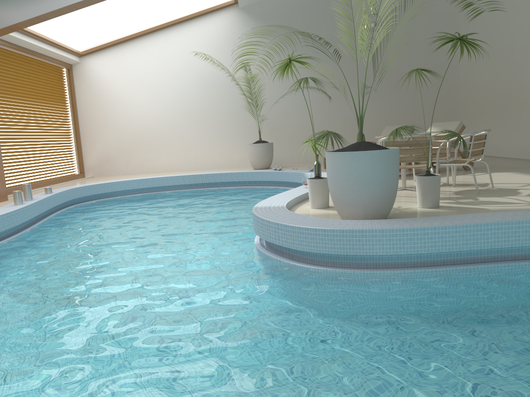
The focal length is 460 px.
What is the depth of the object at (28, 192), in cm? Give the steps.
Edges: (26, 183), (28, 200)
Real size ≈ 26.4 cm
Apparent size = √((28 − 26)² + (200 − 183)²) = 17 px
Distance from the camera = focal length × real size / apparent size = 460 × 26.4 / 17 = 714.4 cm
